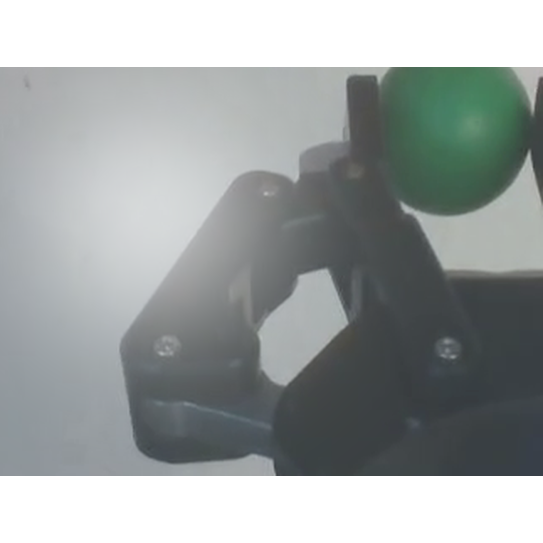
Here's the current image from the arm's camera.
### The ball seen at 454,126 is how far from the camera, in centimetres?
The depth is 20.5 centimetres.

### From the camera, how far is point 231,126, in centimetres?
Somewhere near 43.5 centimetres.

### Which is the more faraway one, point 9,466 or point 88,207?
That would be point 9,466.

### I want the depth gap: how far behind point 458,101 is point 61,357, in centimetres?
28.6 centimetres more distance.

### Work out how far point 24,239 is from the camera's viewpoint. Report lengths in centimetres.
It's 45.7 centimetres away.

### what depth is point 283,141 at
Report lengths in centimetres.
44.0 centimetres or so.

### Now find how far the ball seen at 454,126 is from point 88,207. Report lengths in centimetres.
27.3 centimetres

